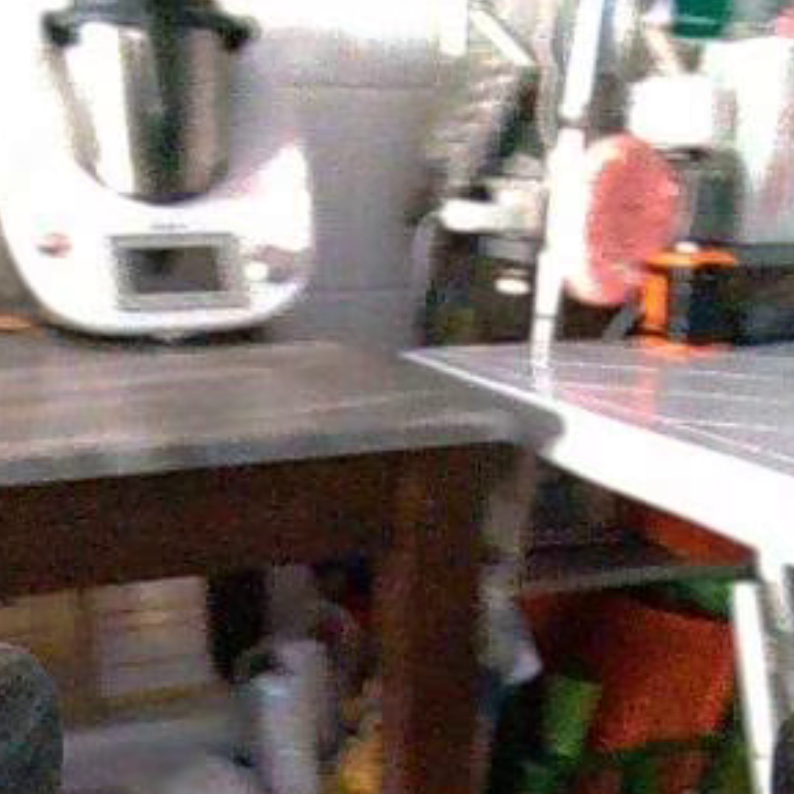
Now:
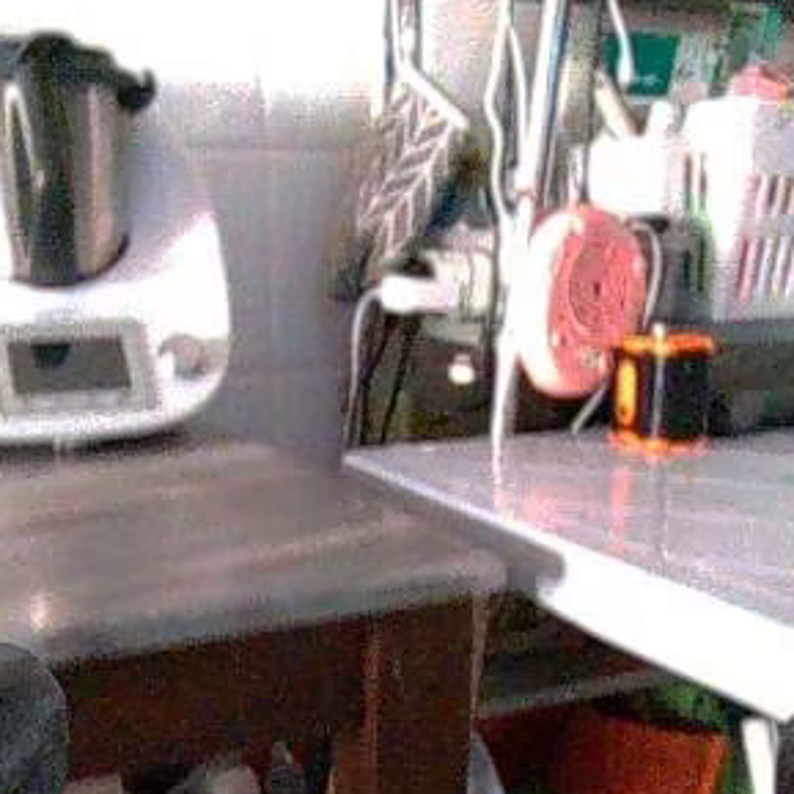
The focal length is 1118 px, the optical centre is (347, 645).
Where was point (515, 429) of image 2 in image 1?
[560, 335]
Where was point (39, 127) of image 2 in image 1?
[156, 67]
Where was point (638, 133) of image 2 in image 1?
[690, 71]
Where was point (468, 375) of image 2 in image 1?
[519, 287]
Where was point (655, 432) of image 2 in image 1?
[677, 336]
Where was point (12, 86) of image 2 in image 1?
[135, 31]
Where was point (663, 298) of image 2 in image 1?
[696, 220]
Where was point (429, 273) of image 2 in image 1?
[490, 198]
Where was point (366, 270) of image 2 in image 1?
[433, 195]
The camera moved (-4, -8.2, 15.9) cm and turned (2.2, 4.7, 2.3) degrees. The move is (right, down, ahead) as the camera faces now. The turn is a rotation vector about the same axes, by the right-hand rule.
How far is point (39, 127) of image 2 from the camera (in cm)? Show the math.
In image 1: (156, 67)
Lens distortion: small
Corrected for the turn = (156, 67) rotated by (-2.2, -4.7, -2.3) degrees = (42, 120)
Disparity in y = 120 - 127 = -7 px, too small to triangulate
Depth ~ 82.5 cm
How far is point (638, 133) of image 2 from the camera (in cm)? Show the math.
In image 1: (690, 71)
Lens distortion: small
Corrected for the turn = (690, 71) rotated by (-2.2, -4.7, -2.3) degrees = (565, 124)
Disparity in x = 565 - 638 = -73 px
Pixels from centre = 565 - 347 = 218 px
Depth = (focal length * move right - pixels from centre * move ahead) / disparity = (1118 * (-4) - 218 * 15.9) / (-73) = (-4472 - 3466.2) / (-73) = -7938.2 / (-73) = 108.7 cm
